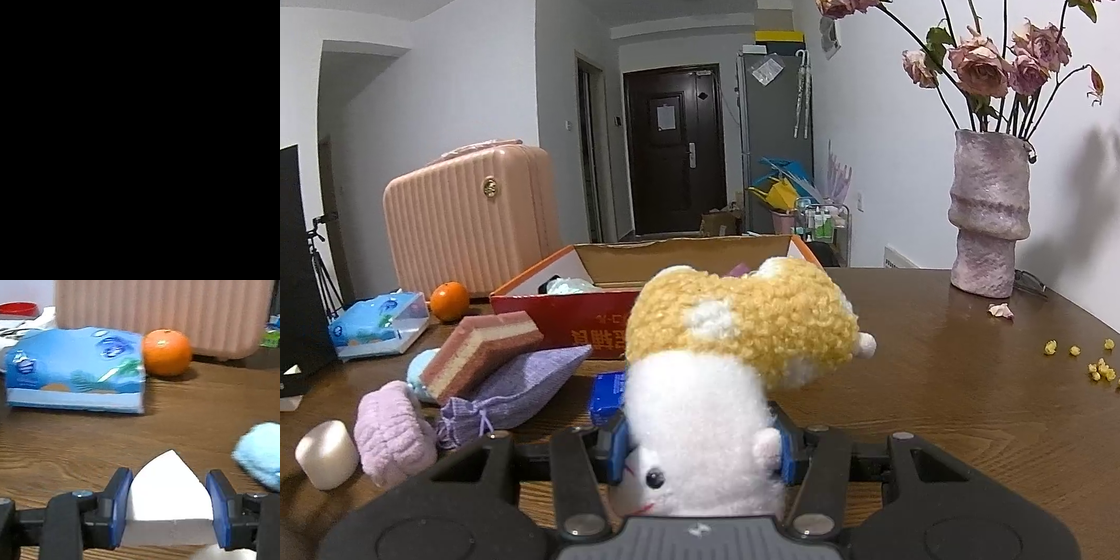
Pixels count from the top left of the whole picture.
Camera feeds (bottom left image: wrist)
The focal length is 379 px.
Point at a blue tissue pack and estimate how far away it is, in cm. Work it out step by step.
Pixel: (77, 371)
Edges: (4, 364), (145, 372)
Apparent size = sqrt((145 - 4)^2 + (372 - 364)^2) = 141 px
Actual size ≈ 13.3 cm
Distance from the camera = focal length * actual size / apparent size = 379 * 13.3 / 141 = 35.7 cm
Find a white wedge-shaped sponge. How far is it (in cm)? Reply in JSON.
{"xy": [168, 497], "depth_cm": 13.5}
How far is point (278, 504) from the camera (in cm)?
9.9
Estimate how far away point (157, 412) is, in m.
0.38
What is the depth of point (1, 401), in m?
0.36
